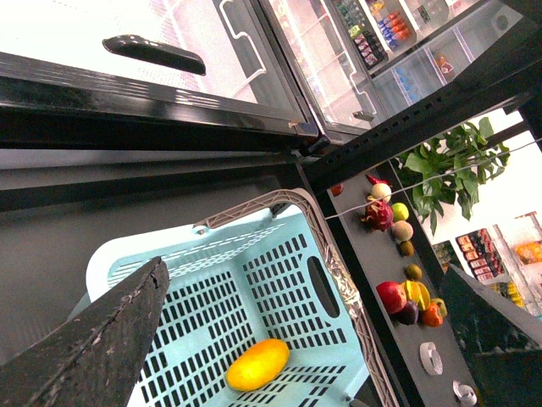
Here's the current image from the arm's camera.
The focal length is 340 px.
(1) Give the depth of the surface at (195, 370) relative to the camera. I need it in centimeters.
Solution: 52.2 cm
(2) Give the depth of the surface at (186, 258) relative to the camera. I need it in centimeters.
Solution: 45.4 cm
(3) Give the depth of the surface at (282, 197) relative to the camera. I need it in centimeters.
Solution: 35.8 cm
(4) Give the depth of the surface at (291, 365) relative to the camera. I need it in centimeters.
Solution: 59.3 cm
